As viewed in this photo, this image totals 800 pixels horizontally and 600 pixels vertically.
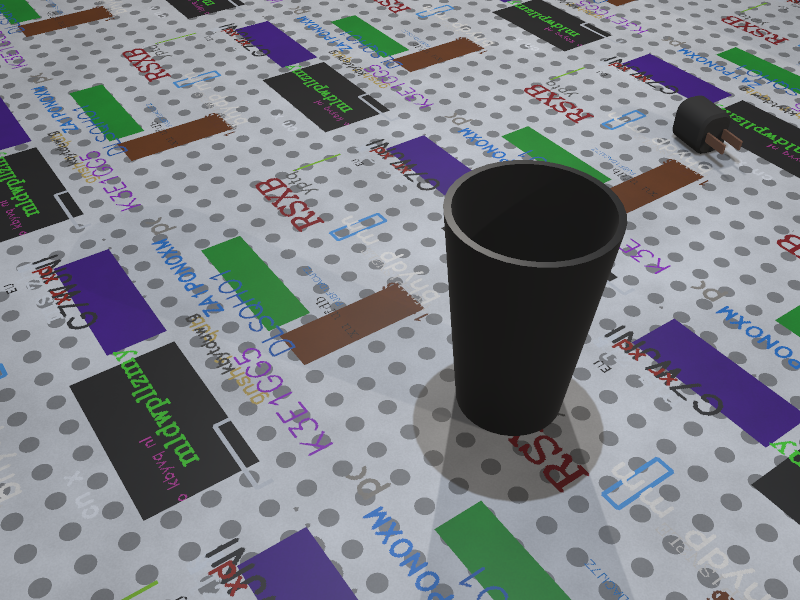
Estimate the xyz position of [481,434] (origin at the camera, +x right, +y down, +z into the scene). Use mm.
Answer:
(36, 59, 373)

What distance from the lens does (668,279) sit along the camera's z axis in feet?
1.486

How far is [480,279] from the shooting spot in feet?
1.021

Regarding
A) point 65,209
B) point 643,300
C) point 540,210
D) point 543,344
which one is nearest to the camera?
point 543,344

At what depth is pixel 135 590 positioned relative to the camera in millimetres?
316

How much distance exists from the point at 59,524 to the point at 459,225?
0.650 feet

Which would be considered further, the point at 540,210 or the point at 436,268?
the point at 436,268

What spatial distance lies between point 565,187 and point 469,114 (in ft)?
0.819

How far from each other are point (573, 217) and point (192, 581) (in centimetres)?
20.6

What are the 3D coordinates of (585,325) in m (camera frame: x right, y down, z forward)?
(0.072, 0.010, 0.332)

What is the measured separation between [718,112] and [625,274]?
0.488ft

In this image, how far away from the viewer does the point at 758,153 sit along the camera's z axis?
0.548m

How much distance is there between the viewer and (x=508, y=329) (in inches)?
12.68

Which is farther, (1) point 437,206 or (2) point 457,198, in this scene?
(1) point 437,206

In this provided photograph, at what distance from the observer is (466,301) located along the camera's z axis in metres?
0.326

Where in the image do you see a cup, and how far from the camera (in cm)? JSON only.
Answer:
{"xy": [521, 301], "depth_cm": 30.9}

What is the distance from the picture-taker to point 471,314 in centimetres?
32.9

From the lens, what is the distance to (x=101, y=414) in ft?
1.245
